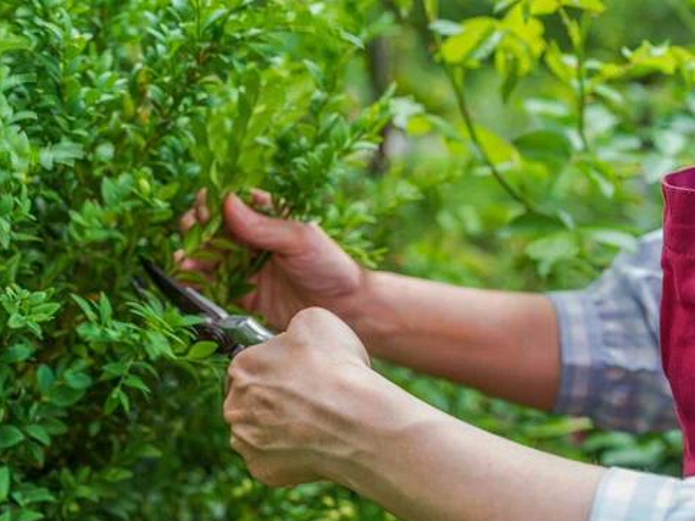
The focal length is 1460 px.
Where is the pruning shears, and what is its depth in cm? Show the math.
Pixel: (209, 313)
Endpoints: (141, 262), (255, 344)
Size in the image = √((255 - 141)² + (344 - 262)²) = 140 px
Real size ≈ 8.5 cm
Depth = focal length × real size / size in the image = 1460 × 8.5 / 140 = 88.6 cm
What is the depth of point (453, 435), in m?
0.789
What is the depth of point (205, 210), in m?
0.945
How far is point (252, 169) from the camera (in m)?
0.916
